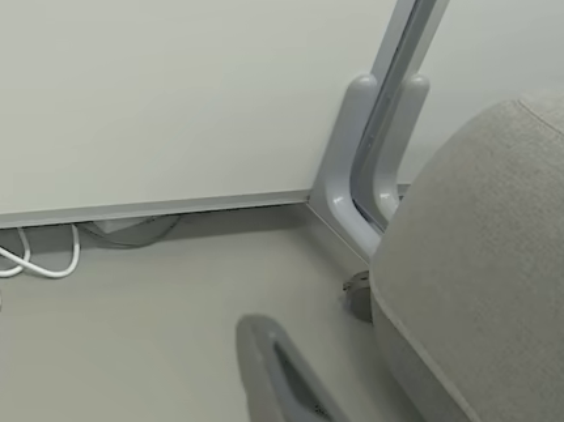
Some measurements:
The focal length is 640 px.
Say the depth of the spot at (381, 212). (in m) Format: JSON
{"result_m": 0.919}
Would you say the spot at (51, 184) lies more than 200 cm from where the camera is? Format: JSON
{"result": false}
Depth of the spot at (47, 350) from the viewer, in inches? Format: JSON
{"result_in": 25.3}
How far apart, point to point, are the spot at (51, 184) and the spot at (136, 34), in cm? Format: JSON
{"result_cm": 19.1}
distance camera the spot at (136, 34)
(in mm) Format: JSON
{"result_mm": 660}
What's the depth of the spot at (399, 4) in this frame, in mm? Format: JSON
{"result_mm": 804}
